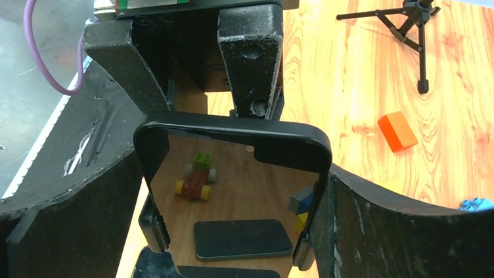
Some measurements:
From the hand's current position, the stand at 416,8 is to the right.
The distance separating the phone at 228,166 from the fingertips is 4 centimeters.
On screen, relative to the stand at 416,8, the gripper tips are lower.
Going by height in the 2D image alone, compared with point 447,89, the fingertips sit lower.
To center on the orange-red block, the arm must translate right.
